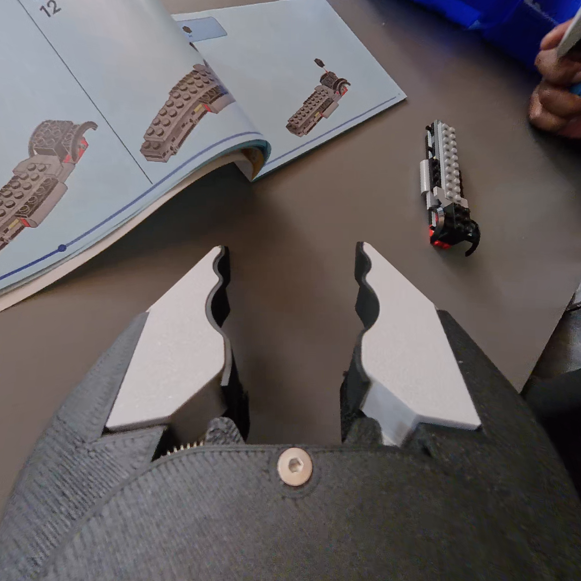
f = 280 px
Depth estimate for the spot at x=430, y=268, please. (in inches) 8.1 inches.
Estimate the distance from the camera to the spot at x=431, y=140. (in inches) 9.4 inches.
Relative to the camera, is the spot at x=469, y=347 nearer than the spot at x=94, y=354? Yes.
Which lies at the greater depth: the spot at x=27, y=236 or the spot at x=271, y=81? The spot at x=271, y=81.
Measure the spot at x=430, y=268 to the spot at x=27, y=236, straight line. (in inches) 9.2 inches.
